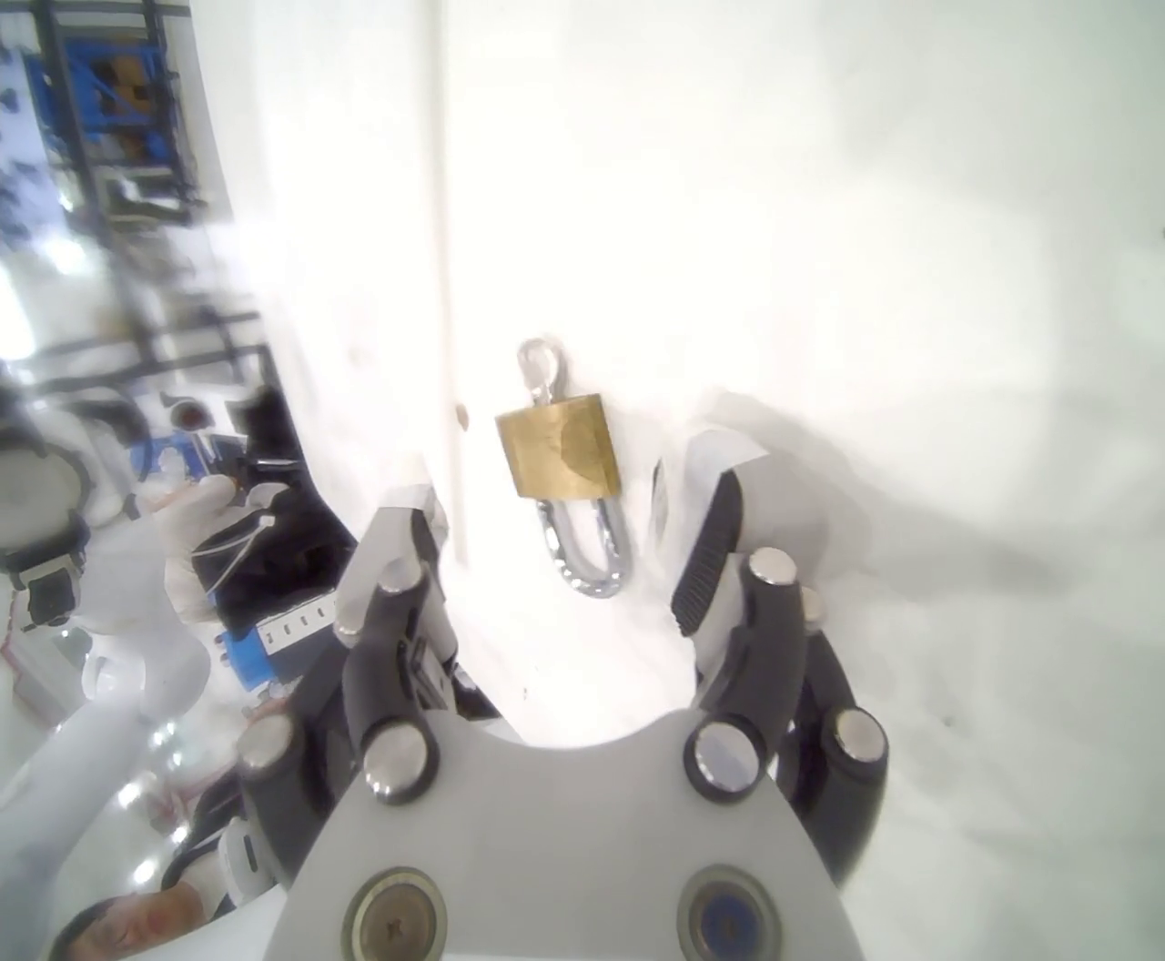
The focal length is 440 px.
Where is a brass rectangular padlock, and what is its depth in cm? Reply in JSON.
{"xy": [560, 451], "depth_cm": 14.1}
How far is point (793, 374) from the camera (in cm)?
9.2
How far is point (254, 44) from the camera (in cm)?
24.2
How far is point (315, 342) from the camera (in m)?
0.337
